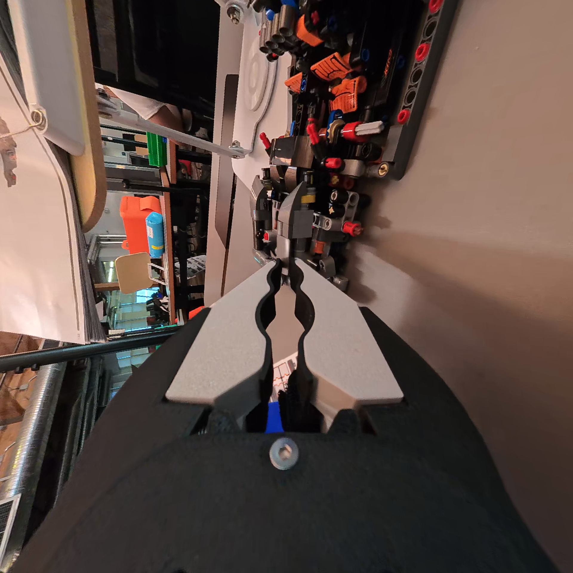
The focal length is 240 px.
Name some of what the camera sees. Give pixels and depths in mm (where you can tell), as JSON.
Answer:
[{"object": "long dark beam", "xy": [418, 93], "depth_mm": 111}, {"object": "lego model", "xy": [325, 173], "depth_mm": 140}, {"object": "flat grey plate", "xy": [245, 102]}, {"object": "grey wedge-shaped panel", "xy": [294, 214], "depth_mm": 137}, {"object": "orange seats", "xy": [346, 98], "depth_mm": 131}]

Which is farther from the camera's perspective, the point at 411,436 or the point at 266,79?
the point at 266,79

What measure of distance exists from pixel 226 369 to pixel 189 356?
0.013 meters

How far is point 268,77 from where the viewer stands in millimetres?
234

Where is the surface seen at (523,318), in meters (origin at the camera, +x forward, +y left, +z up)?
(0.090, -0.089, -0.012)

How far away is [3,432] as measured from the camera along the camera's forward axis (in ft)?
12.450

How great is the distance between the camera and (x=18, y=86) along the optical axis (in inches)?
5.96

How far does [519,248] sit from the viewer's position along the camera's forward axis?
90mm

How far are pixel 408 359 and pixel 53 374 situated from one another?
6.294 meters

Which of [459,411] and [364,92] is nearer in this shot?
[459,411]

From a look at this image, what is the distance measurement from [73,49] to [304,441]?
26.2 centimetres

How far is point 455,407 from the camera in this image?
61 mm

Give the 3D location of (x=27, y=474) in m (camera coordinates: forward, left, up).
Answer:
(3.248, 3.502, -2.542)

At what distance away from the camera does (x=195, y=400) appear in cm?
6.3

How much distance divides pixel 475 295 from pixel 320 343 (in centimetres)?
7.6

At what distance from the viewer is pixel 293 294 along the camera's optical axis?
243 mm

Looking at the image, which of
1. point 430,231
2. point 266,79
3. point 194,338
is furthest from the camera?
point 266,79

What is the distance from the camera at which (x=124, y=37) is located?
709 mm
